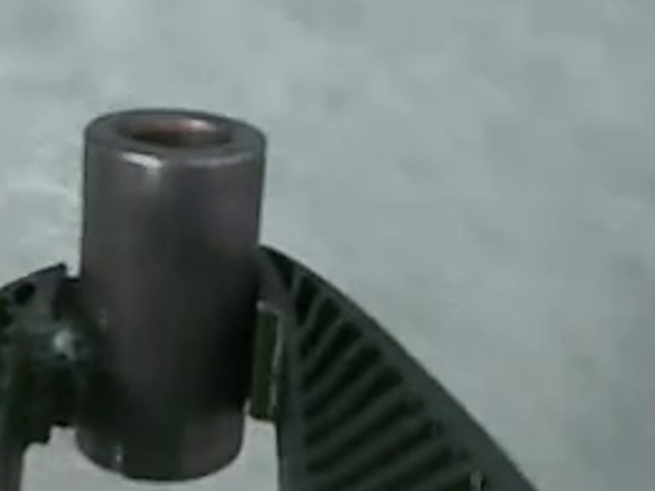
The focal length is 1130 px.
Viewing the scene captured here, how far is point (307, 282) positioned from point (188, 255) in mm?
17

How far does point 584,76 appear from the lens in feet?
0.795

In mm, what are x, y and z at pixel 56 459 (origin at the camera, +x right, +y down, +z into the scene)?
(-59, 46, 246)

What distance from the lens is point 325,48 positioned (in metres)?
0.237

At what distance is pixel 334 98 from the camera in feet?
0.785

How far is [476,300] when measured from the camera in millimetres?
247

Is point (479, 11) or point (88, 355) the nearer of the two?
point (88, 355)

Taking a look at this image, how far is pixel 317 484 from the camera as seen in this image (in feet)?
0.330

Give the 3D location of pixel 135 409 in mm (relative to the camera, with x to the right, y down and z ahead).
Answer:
(-20, 17, 121)

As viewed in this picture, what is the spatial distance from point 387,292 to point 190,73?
63 mm

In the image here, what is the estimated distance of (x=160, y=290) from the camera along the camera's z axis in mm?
117

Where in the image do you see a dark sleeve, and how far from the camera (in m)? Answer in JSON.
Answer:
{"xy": [175, 270], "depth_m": 0.116}

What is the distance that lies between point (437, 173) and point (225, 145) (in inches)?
5.10

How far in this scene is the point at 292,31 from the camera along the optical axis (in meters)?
0.236

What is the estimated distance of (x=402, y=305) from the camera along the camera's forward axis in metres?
0.247

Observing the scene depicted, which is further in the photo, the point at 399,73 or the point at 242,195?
the point at 399,73
